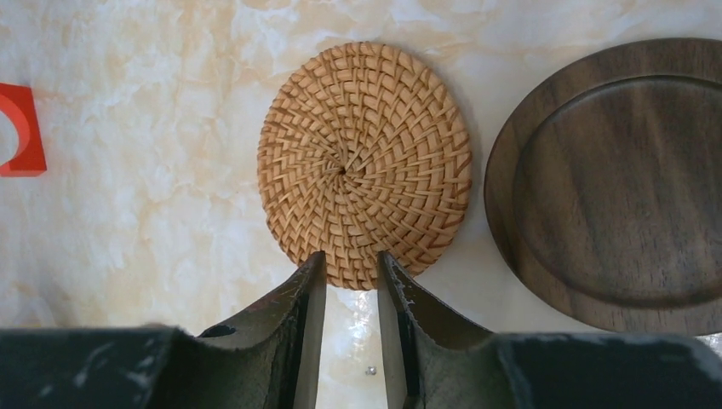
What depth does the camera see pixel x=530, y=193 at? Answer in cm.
12.6
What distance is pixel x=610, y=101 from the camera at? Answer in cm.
11.3
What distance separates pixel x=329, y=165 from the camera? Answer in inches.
6.6
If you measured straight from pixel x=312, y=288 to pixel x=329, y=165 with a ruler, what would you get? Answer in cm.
7.7
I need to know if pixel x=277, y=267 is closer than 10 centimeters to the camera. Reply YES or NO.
NO.
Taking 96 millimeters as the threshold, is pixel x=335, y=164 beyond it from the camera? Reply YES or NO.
YES.
